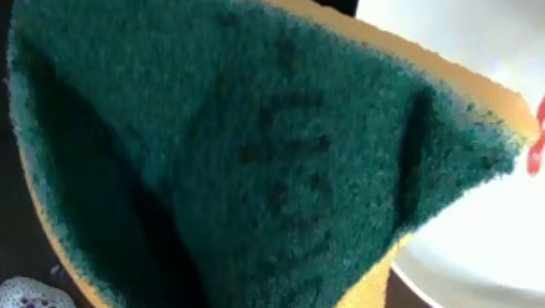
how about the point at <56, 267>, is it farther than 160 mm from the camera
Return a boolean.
True
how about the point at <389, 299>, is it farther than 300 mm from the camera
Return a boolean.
False
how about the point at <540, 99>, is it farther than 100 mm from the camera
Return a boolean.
True
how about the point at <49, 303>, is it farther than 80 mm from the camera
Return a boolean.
True
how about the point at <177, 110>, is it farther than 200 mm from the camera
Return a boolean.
False
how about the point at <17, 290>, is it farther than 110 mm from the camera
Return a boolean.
True
